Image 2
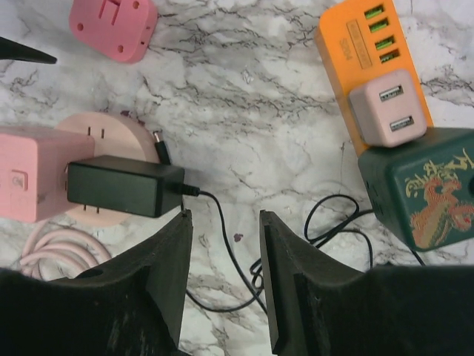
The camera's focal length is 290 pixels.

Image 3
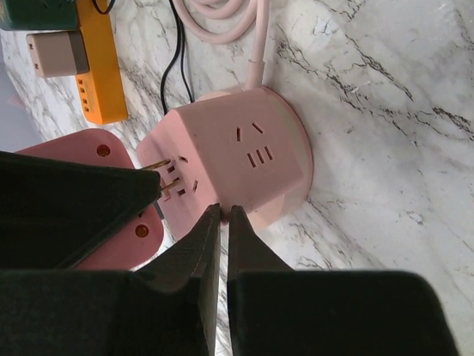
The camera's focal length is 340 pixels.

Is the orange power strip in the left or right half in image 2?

Right

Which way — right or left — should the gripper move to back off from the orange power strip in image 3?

Right

